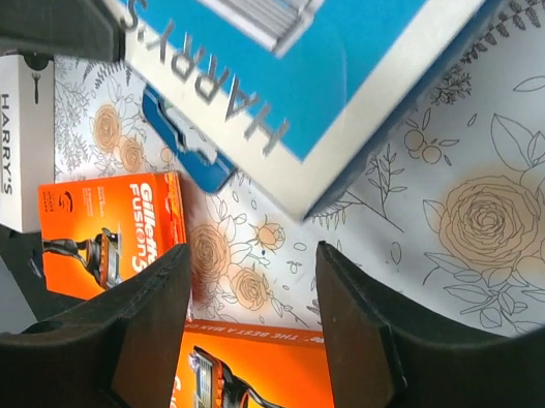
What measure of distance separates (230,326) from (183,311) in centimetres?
13.8

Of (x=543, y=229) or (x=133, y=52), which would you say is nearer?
(x=133, y=52)

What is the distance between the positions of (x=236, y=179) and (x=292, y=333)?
0.099 meters

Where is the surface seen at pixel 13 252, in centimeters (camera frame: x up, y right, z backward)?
(-5.8, -30.8, -46.9)

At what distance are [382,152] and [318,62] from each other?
0.100 meters

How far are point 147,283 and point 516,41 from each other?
167mm

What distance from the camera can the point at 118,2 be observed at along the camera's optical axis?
0.131 metres

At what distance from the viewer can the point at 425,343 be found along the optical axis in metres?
0.059

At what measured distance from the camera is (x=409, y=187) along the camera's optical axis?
0.194m

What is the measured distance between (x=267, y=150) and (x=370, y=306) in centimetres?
5.4

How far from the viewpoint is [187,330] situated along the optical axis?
0.865ft

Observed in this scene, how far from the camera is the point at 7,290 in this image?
494 mm

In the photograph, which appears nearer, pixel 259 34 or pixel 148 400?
pixel 148 400

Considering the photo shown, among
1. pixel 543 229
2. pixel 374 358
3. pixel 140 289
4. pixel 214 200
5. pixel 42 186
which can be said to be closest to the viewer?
pixel 374 358

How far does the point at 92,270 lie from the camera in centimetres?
32.1

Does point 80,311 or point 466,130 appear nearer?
point 80,311

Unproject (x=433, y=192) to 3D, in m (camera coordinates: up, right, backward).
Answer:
(0.005, 0.073, -0.187)

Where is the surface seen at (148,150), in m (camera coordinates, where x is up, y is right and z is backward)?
(0.041, -0.094, -0.305)

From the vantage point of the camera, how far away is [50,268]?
365 mm

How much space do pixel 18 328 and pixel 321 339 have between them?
0.439 m

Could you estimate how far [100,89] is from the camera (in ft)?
1.102

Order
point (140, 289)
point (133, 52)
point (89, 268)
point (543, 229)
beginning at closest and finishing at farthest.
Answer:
point (140, 289) → point (133, 52) → point (543, 229) → point (89, 268)

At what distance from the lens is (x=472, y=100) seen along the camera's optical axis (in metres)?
0.175
